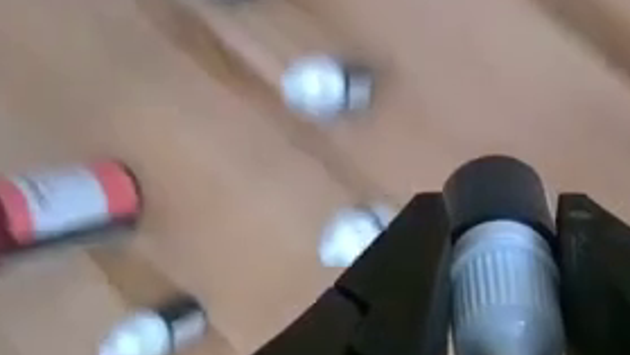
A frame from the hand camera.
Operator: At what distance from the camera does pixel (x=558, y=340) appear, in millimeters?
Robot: It's roughly 88 millimeters from the lens.
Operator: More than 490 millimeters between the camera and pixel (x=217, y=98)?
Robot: No
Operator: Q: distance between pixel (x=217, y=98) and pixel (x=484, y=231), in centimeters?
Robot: About 22.0 centimeters, straight-line.
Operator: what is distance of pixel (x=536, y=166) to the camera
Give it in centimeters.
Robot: 25.4 centimeters or so.
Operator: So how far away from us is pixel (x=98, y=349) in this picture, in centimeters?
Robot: About 34.7 centimeters.
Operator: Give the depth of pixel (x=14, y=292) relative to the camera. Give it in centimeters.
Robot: Looks like 36.3 centimeters.
